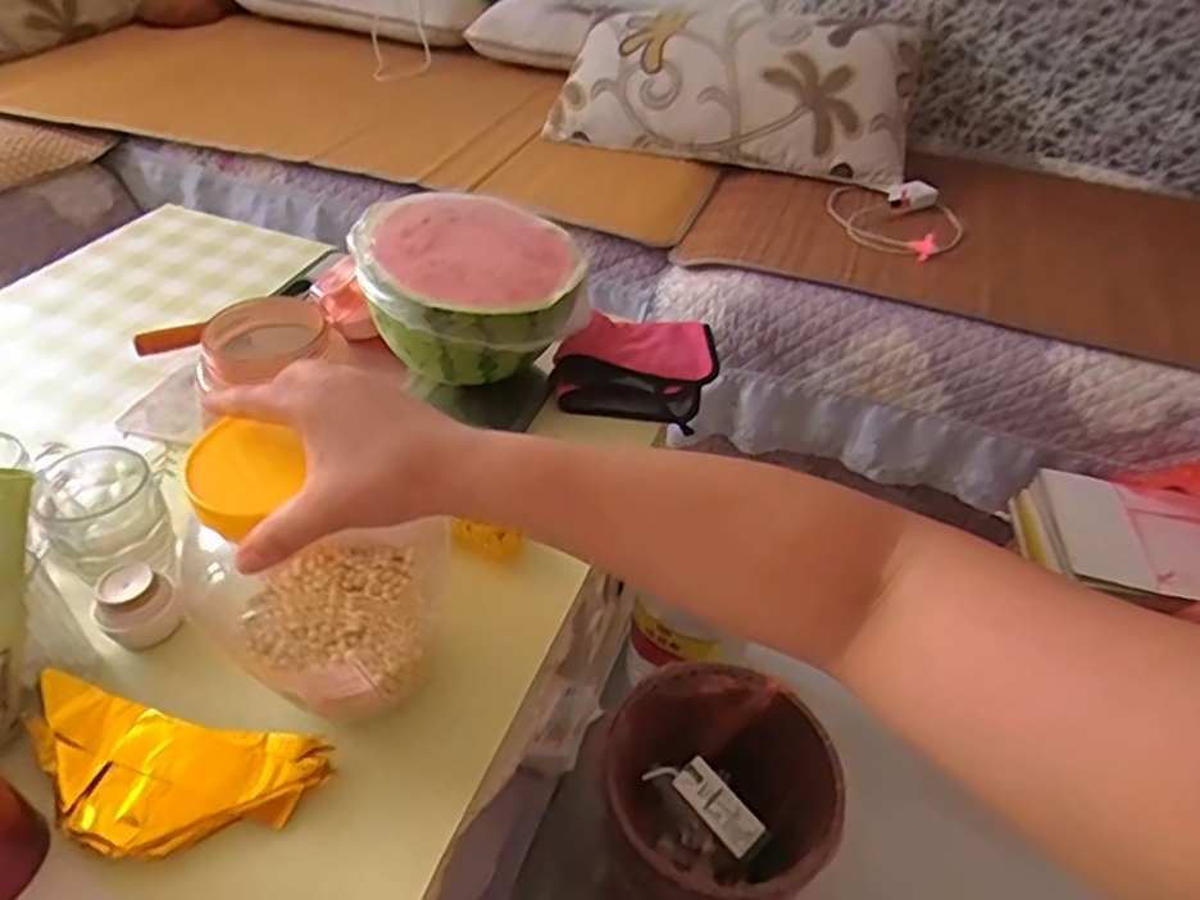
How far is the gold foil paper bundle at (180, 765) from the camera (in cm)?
46.5
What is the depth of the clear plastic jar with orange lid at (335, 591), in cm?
45.3
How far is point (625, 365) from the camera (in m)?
0.78
